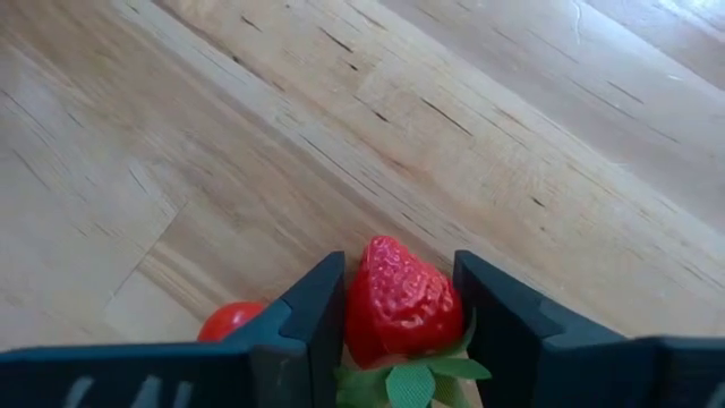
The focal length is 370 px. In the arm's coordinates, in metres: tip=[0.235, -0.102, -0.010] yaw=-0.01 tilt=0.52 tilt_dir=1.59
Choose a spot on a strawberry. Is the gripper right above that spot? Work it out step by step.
Strawberry: pixel (399, 297)
Going straight down, the gripper lands at: (404, 268)
Gap right in the image ~ -0.002 m
Gap up in the image ~ -0.007 m
Image right, in the arm's axes = (cos(yaw), sin(yaw)) = (cos(-0.01), sin(-0.01)) = (1.000, -0.010)
Image up, in the arm's axes = (-sin(yaw), cos(yaw)) = (0.010, 1.000)
Move = gap right * image right + gap up * image up = -0.002 * (1.000, -0.010) + (-0.007) * (0.010, 1.000) = (-0.002, -0.007) m
New position = tip + move = (0.235, -0.102) + (-0.002, -0.007) = (0.233, -0.109) m
Length of the move = sqrt((-0.002)**2 + (-0.007)**2) = 0.007 m
Lined up (within 0.02 m)? 0.007 < 0.02, so yes
